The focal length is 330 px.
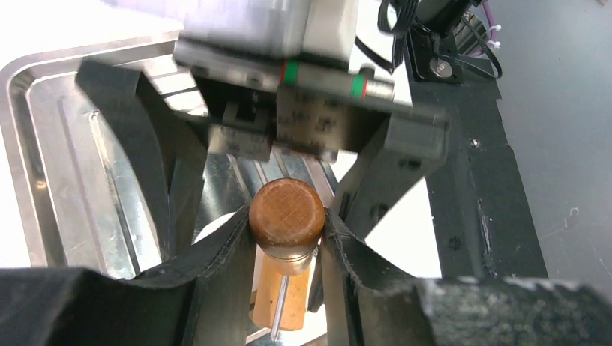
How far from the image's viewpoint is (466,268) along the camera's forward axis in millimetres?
336

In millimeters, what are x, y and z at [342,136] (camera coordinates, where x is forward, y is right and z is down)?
(136, 15, -15)

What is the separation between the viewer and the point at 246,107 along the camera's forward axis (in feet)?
0.504

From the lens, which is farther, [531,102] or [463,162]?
[531,102]

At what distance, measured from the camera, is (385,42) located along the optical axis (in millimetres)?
415

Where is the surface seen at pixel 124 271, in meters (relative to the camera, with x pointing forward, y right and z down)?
(0.258, -0.148, 0.080)

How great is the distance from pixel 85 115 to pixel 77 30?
0.318 ft

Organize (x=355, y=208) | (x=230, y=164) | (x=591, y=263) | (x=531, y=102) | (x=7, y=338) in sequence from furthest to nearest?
(x=531, y=102) → (x=591, y=263) → (x=230, y=164) → (x=355, y=208) → (x=7, y=338)

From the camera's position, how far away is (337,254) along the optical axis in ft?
0.298

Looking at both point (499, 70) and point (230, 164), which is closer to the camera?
point (230, 164)

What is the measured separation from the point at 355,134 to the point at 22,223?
0.916 feet

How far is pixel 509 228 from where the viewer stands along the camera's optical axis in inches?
14.39

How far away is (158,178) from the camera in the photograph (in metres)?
0.139

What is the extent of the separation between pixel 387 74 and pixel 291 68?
0.317 meters

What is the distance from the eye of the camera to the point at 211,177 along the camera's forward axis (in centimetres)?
30.1

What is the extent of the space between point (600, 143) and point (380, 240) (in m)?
0.373

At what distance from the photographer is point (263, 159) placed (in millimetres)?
184

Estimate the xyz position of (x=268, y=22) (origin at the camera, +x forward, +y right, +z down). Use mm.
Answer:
(98, -11, -45)

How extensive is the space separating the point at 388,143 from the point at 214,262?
0.215 feet

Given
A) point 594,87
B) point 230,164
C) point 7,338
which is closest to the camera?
point 7,338

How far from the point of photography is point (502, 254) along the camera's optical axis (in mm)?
352

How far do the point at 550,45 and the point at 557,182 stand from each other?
9.31 inches

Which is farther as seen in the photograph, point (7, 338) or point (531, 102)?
point (531, 102)
